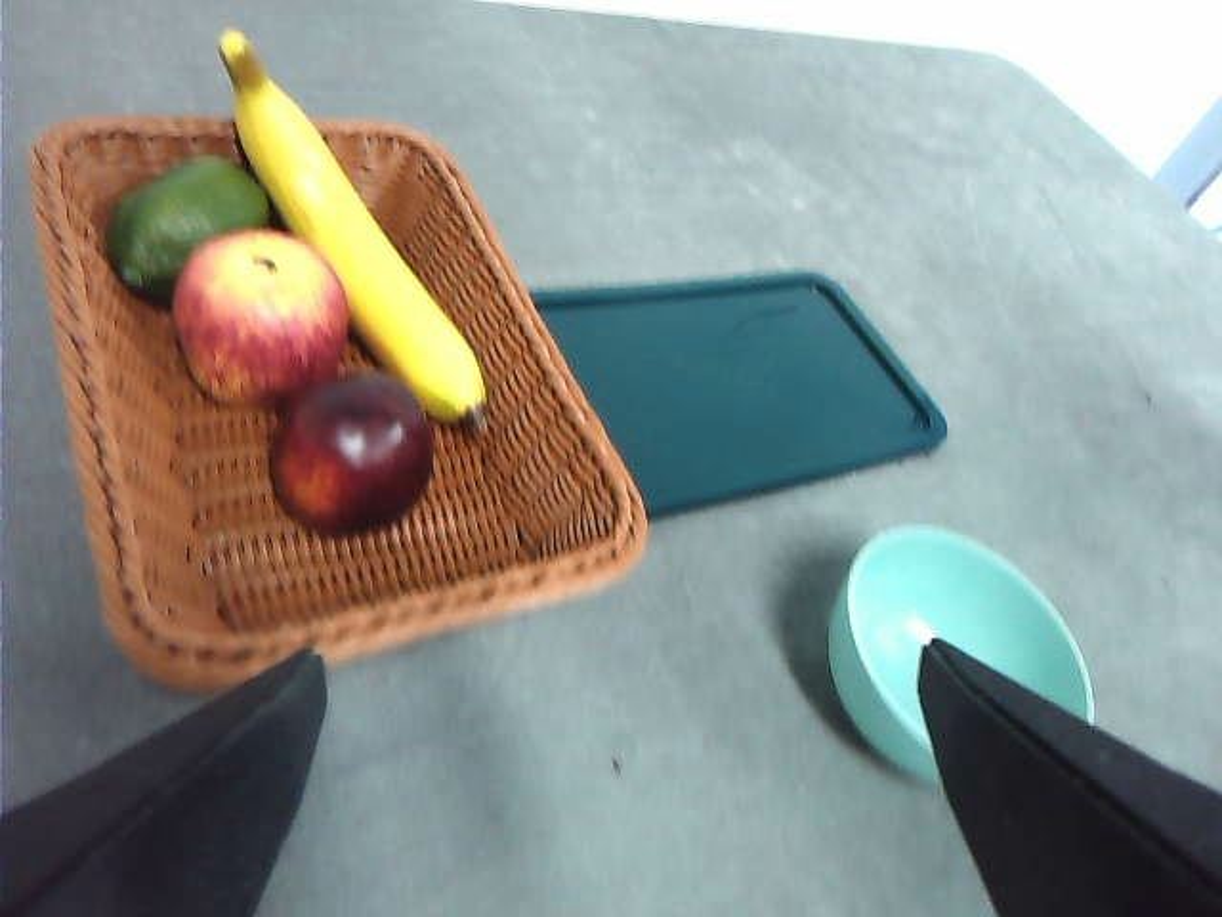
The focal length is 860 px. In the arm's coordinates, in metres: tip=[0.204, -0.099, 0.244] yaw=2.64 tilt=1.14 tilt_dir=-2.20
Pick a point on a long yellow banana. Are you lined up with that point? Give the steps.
Long yellow banana: pixel (348, 237)
Where the gripper would land if lowered straight down: below the image
Gap right in the image: about -0.095 m
Gap up in the image: about 0.299 m
Image right, in the arm's axes = (cos(yaw), sin(yaw)) = (cos(2.64), sin(2.64)) = (-0.877, 0.481)
Image up, in the arm's axes = (-sin(yaw), cos(yaw)) = (-0.481, -0.877)
Move = gap right * image right + gap up * image up = -0.095 * (-0.877, 0.481) + 0.299 * (-0.481, -0.877) = (-0.061, -0.308) m
Goal = tip + move = (0.204, -0.099) + (-0.061, -0.308) = (0.143, -0.407) m
Distance to move = sqrt((-0.061)^2 + (-0.308)^2) = 0.314 m
Lined up (within 0.02 m)? 0.314 >= 0.02, so no
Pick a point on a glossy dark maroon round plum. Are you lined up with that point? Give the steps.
Glossy dark maroon round plum: pixel (354, 453)
Where the gripper would land if lowered straight down: below the image
Gap right in the image: about -0.066 m
Gap up in the image: about 0.167 m
Image right, in the arm's axes = (cos(yaw), sin(yaw)) = (cos(2.64), sin(2.64)) = (-0.877, 0.481)
Image up, in the arm's axes = (-sin(yaw), cos(yaw)) = (-0.481, -0.877)
Move = gap right * image right + gap up * image up = -0.066 * (-0.877, 0.481) + 0.167 * (-0.481, -0.877) = (-0.022, -0.178) m
Goal = tip + move = (0.204, -0.099) + (-0.022, -0.178) = (0.182, -0.277) m
Distance to move = sqrt((-0.022)^2 + (-0.178)^2) = 0.179 m
Lined up (within 0.02 m)? 0.179 >= 0.02, so no
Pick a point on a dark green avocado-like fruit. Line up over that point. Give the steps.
Dark green avocado-like fruit: pixel (184, 214)
Where the gripper would land if lowered straight down: below the image
Gap right in the image: about -0.161 m
Gap up in the image: about 0.280 m
Image right, in the arm's axes = (cos(yaw), sin(yaw)) = (cos(2.64), sin(2.64)) = (-0.877, 0.481)
Image up, in the arm's axes = (-sin(yaw), cos(yaw)) = (-0.481, -0.877)
Move = gap right * image right + gap up * image up = -0.161 * (-0.877, 0.481) + 0.280 * (-0.481, -0.877) = (0.007, -0.323) m
Goal = tip + move = (0.204, -0.099) + (0.007, -0.323) = (0.211, -0.422) m
Distance to move = sqrt(0.007^2 + (-0.323)^2) = 0.323 m
Lined up to begin with (within 0.02 m)? 0.323 >= 0.02, so no
